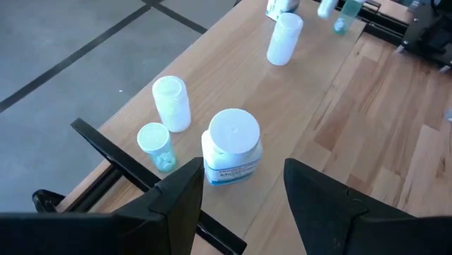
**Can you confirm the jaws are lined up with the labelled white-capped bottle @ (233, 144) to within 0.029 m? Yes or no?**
Yes

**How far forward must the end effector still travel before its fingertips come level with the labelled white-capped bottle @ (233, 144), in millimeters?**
58 mm in the pointing direction.

